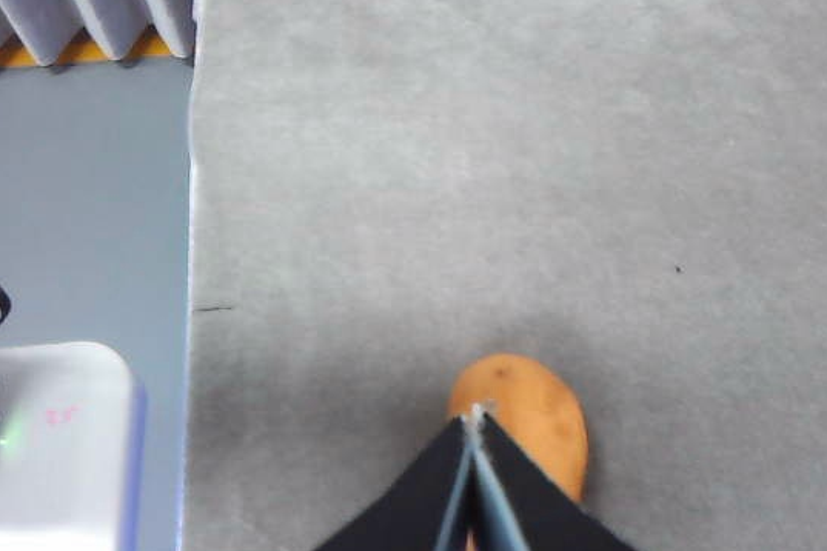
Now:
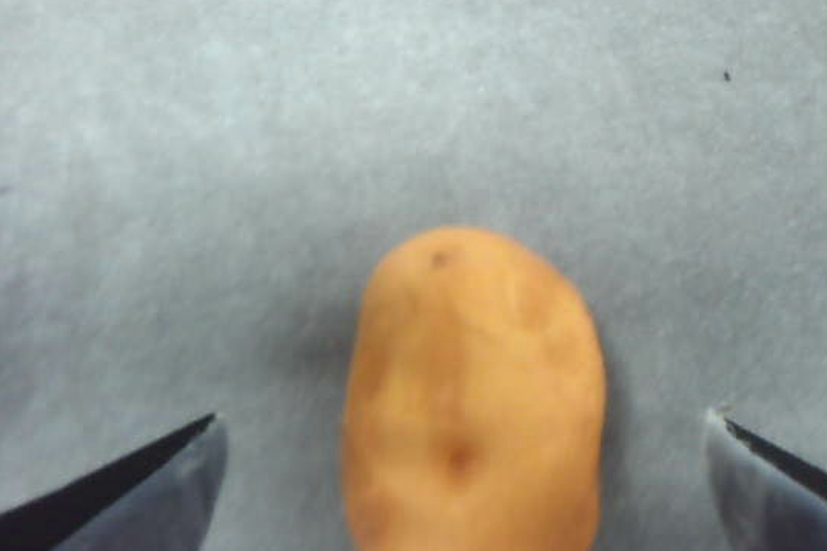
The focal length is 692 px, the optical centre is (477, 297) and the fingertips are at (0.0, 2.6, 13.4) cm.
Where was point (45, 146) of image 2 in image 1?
[256, 282]
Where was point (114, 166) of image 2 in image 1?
[298, 297]
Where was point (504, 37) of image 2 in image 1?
[540, 234]
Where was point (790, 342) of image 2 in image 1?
[705, 440]
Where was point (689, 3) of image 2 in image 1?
[658, 221]
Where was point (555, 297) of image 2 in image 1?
[563, 399]
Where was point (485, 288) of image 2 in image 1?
[525, 390]
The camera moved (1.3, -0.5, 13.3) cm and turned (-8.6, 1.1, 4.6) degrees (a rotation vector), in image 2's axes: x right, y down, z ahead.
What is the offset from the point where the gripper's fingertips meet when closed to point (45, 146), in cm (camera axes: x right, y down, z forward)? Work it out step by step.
In image 1: (256, 282)
Lens distortion: small
Without the rotation = (256, 282) rotated by (8.6, -1.1, -4.6) degrees = (234, 195)
Disparity in x = 234 − 45 = 189 px
Pixels from centre = 234 − 477 = -243 px
Depth = (focal length × move right − pixels from centre × move ahead) / disparity = (692 × 1.3 − (-243) × 13.3) / 189 = (899.6 − (-3231.9)) / 189 = 4131.5 / 189 = 21.9 cm
Right of the camera = (x − centre x) × depth / focal length = (45 − 477) × 21.9 / 692 = -13.7 cm
Down from the camera = (y − centre y) × depth / focal length = (146 − 297) × 21.9 / 692 = -4.8 cm
From the fingertips = (right, down, depth) − fingertips = (-13.7, -4.8, 21.9) − (0.0, 2.6, 13.4) = (-13.7, -7.4, 8.5) cm
If I closed now, would that point be between the fingertips? no
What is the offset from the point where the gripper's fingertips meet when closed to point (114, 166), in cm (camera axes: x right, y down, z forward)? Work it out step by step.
In image 1: (298, 297)
Lens distortion: small
Without the rotation = (298, 297) rotated by (8.6, -1.1, -4.6) degrees = (278, 207)
Disparity in x = 278 − 114 = 164 px
Pixels from centre = 278 − 477 = -199 px
Depth = (focal length × move right − pixels from centre × move ahead) / disparity = (692 × 1.3 − (-199) × 13.3) / 164 = (899.6 − (-2646.7)) / 164 = 3546.3 / 164 = 21.6 cm
Right of the camera = (x − centre x) × depth / focal length = (114 − 477) × 21.6 / 692 = -11.3 cm
Down from the camera = (y − centre y) × depth / focal length = (166 − 297) × 21.6 / 692 = -4.1 cm
From the fingertips = (right, down, depth) − fingertips = (-11.3, -4.1, 21.6) − (0.0, 2.6, 13.4) = (-11.3, -6.7, 8.2) cm
If I closed now, would that point be between the fingertips? no
